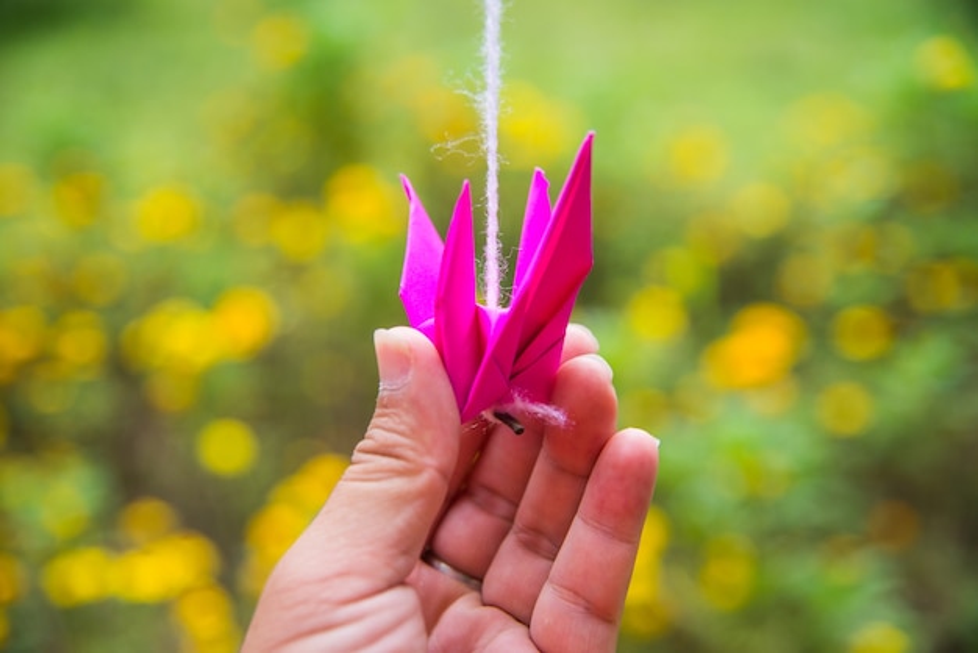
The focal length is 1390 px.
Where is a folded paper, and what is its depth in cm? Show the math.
Pixel: (535, 300)
Endpoints: (463, 419), (588, 135)
Size in pixels = √((588 - 463)² + (419 - 135)²) = 310 px
Real size ≈ 7.2 cm
Distance = focal length × real size / size in pixels = 1390 × 7.2 / 310 = 32.3 cm
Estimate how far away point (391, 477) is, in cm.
33.5
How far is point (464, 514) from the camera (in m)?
0.395
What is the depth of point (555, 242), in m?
0.307
